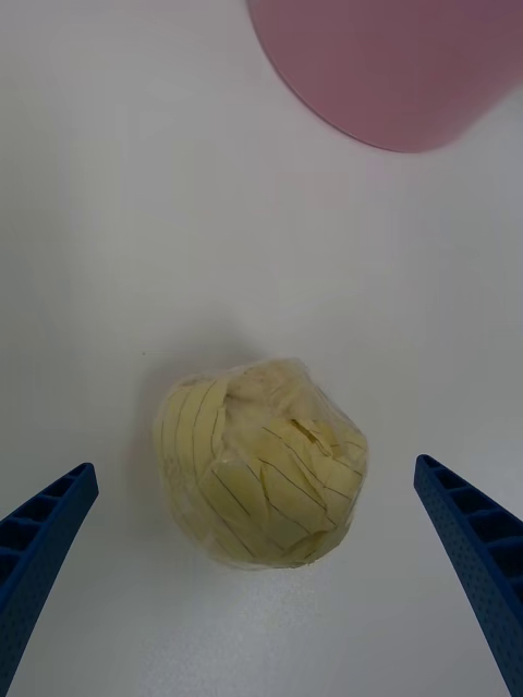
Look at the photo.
Question: With the gripper opened to 5.6 inches, will the trash at 263,477 fit between the fingers?
A: Yes
B: No
Answer: A

Question: What is the distance between the camera and the trash at 263,477?
A: 4 inches
B: 6 inches
Answer: A

